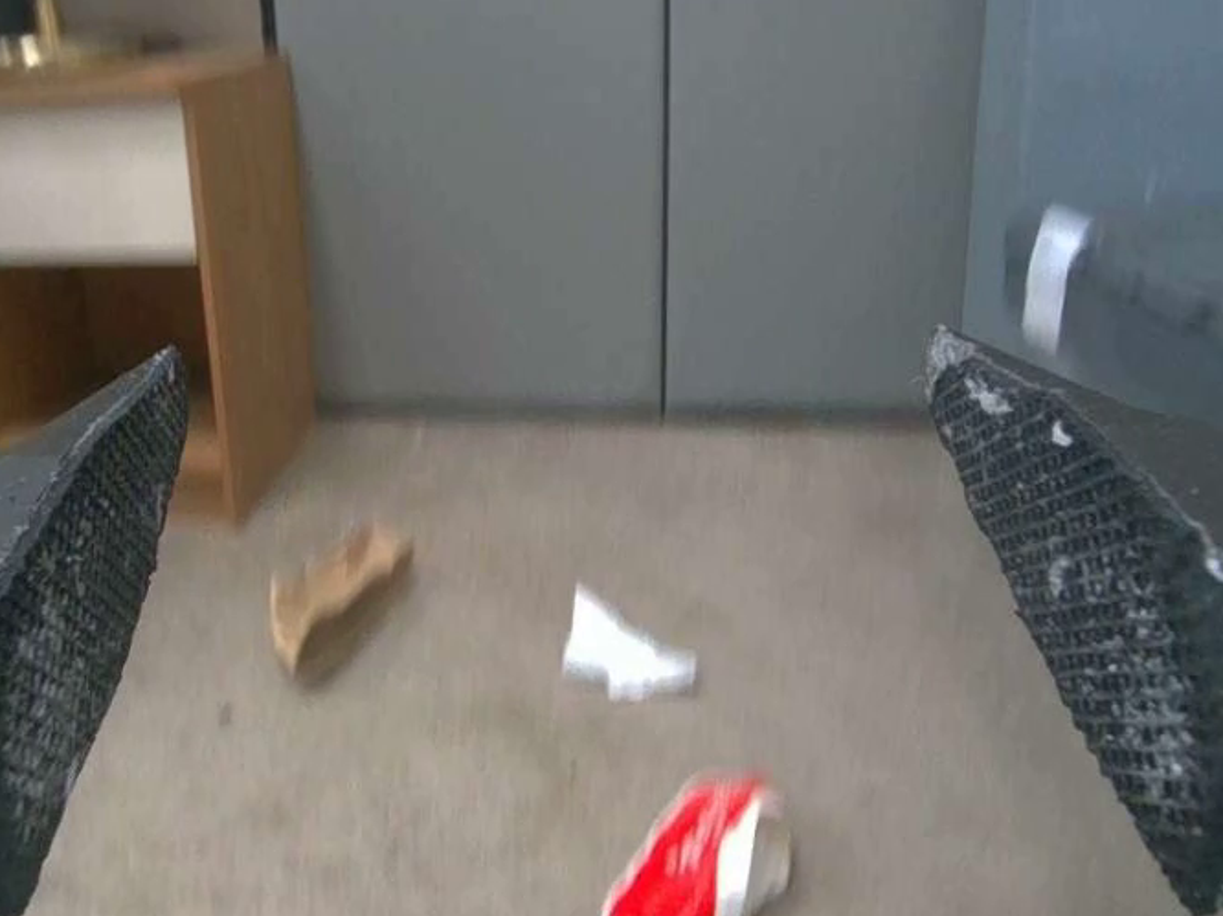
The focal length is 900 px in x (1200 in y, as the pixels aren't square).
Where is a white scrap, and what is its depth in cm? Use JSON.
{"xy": [625, 648], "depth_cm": 91.2}
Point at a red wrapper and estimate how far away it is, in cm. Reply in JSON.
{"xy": [696, 861], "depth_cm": 65.5}
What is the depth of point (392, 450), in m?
1.340
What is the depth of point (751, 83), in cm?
115.3
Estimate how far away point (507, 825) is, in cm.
75.8
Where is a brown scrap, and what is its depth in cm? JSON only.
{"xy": [333, 592], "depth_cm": 100.2}
